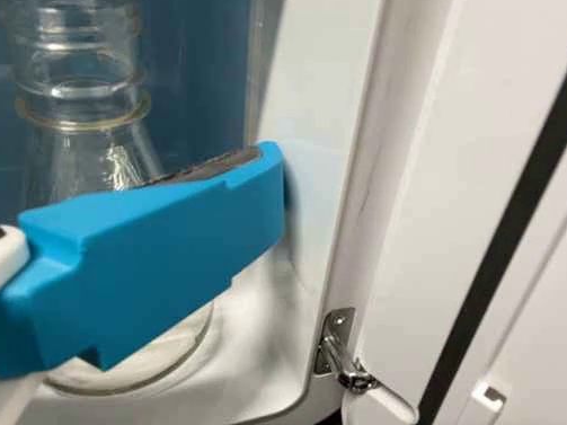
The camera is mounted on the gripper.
Operator: I'm wondering how far the spot at pixel (424, 386) is from the spot at pixel (289, 97). In mm, please. Use a full sentence.
Robot: From the spot at pixel (289, 97) to the spot at pixel (424, 386) it is 101 mm.
Operator: Range to the flask located at (80, 138)? In mm, please. Use a full sentence.
Robot: The flask located at (80, 138) appears at a camera distance of 138 mm.
Operator: How far from the camera would you say the spot at pixel (61, 130) is? In mm, please. Use a full sentence.
Robot: Along the camera's viewing axis, the spot at pixel (61, 130) is 135 mm out.
Operator: Please verify whether the lens is less than 150 mm from the spot at pixel (233, 78).
Robot: no
Operator: So how far away from us is the spot at pixel (289, 97) in this picture? In mm, please. Use a full sentence.
Robot: The distance between the lens and the spot at pixel (289, 97) is 161 mm.
Operator: How far is the spot at pixel (399, 256) away from the flask located at (80, 138)? In mm, please. Use a full sentence.
Robot: The vector from the spot at pixel (399, 256) to the flask located at (80, 138) has a length of 97 mm.
Operator: Depth to the spot at pixel (424, 386), please. In mm, please. Use a full sentence.
Robot: The spot at pixel (424, 386) is at a depth of 152 mm.
Operator: Quick check: how far is the spot at pixel (44, 76) from the spot at pixel (61, 130)? In mm, please. Use a full sentence.
Robot: Measured in 3D, the distance from the spot at pixel (44, 76) to the spot at pixel (61, 130) is 15 mm.
